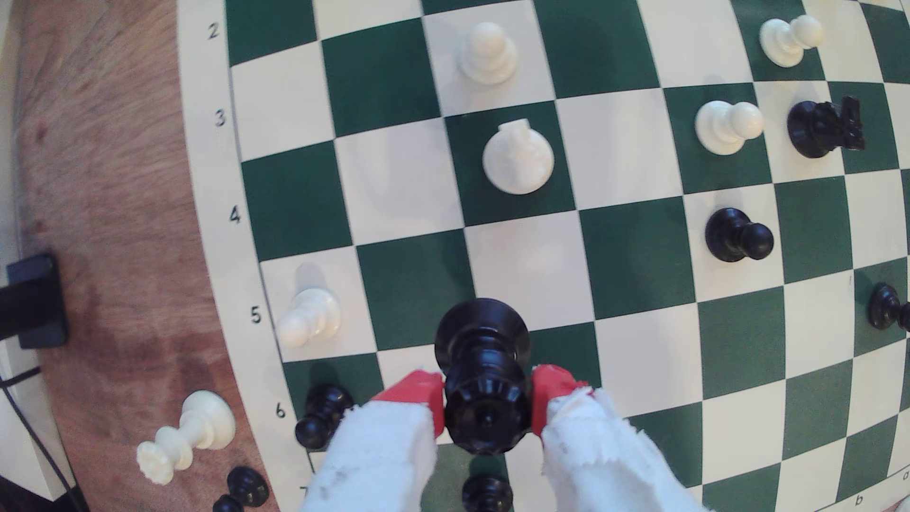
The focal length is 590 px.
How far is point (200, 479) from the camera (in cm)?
20.7
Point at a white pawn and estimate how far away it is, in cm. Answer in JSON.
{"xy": [309, 317], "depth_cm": 17.3}
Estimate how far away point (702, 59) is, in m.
0.18
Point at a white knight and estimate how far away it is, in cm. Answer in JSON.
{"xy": [517, 160], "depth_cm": 14.9}
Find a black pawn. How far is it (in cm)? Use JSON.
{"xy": [737, 236], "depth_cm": 17.2}
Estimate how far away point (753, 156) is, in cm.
18.0
